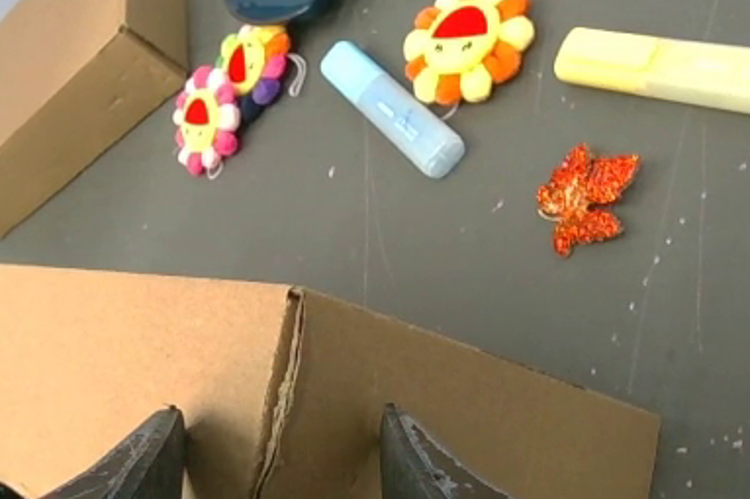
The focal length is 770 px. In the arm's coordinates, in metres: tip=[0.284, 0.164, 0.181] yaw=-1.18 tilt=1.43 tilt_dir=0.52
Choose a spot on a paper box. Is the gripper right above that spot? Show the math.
Paper box: pixel (18, 372)
Going straight down, the gripper lands at: (284, 425)
Gap right in the image ≈ -0.078 m
Gap up in the image ≈ 0.030 m
Image right, in the arm's axes = (cos(yaw), sin(yaw)) = (cos(-1.18), sin(-1.18)) = (0.381, -0.925)
Image up, in the arm's axes = (-sin(yaw), cos(yaw)) = (0.925, 0.381)
Move = gap right × image right + gap up × image up = -0.078 × (0.381, -0.925) + 0.030 × (0.925, 0.381) = (-0.002, 0.084) m
New position = tip + move = (0.284, 0.164) + (-0.002, 0.084) = (0.282, 0.248) m
Length of the move = √((-0.002)² + 0.084²) = 0.084 m
Lined up (within 0.02 m)? 0.084 ≥ 0.02, so no
